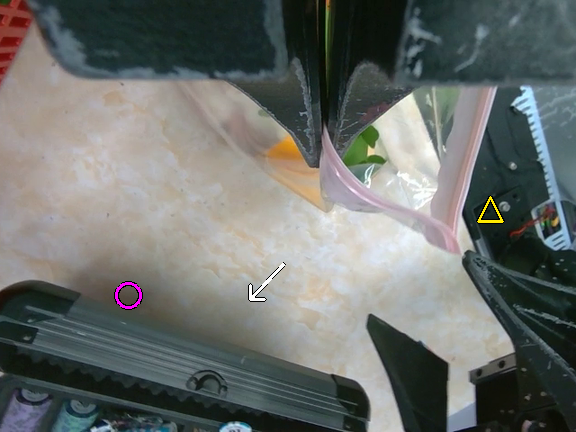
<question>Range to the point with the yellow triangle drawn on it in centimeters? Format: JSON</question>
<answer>{"value_cm": 49.0}</answer>
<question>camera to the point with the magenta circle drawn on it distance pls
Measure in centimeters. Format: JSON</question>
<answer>{"value_cm": 47.8}</answer>
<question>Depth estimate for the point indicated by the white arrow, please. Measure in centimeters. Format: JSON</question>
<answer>{"value_cm": 50.2}</answer>
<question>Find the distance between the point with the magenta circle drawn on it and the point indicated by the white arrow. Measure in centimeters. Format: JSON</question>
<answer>{"value_cm": 14.6}</answer>
